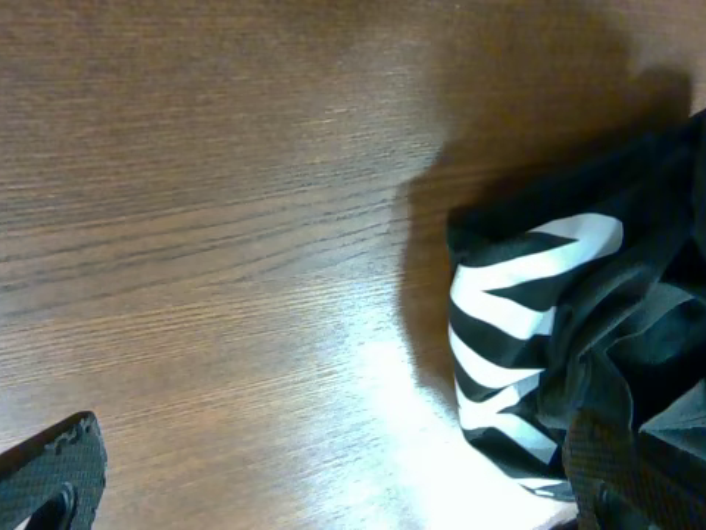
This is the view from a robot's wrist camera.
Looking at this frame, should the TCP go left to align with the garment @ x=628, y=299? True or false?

false

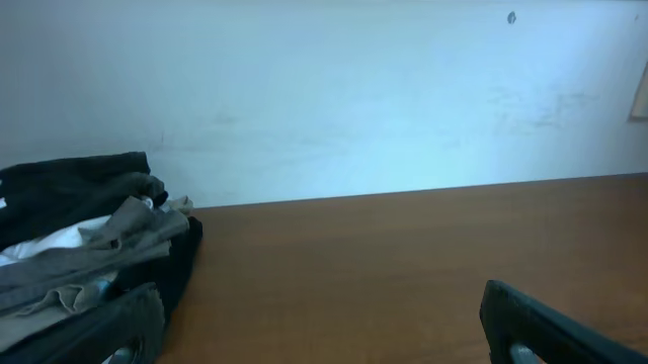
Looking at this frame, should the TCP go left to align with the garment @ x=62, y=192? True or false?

true

